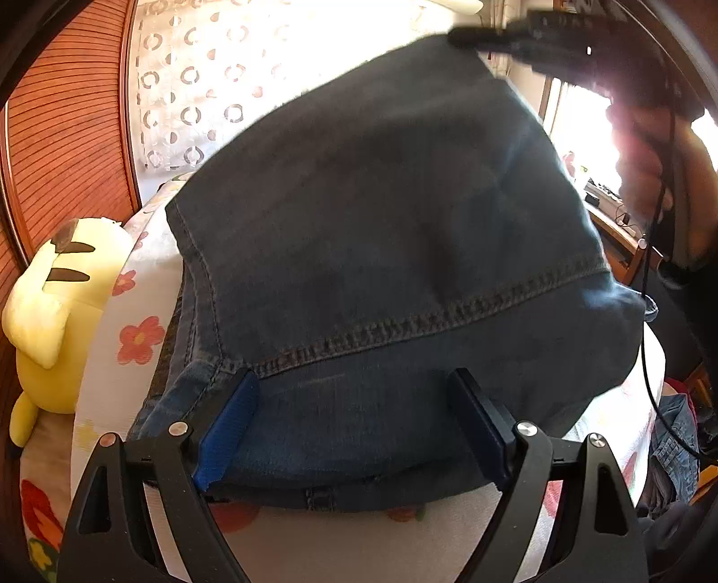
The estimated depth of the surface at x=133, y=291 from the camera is 19 centimeters.
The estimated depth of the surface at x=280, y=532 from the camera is 9 centimeters.
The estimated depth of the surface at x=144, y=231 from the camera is 25 centimeters.
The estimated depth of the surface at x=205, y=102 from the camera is 140 centimeters.
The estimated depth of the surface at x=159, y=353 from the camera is 15 centimeters.
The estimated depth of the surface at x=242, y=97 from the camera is 147 centimeters.
